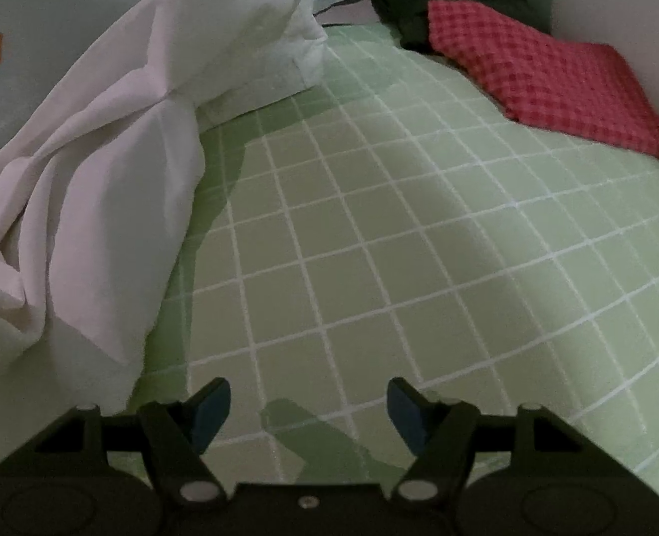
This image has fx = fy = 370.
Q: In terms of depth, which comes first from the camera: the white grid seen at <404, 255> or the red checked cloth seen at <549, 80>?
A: white grid
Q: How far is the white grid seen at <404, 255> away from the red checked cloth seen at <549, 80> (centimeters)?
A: 24.5
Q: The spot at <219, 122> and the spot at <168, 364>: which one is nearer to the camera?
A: spot at <168, 364>
